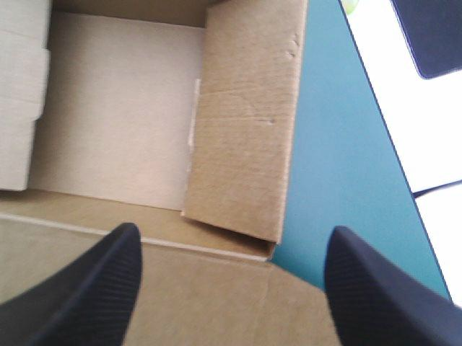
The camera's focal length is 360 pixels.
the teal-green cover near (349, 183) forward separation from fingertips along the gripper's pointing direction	8 inches
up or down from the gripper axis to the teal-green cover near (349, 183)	down
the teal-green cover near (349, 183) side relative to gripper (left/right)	right
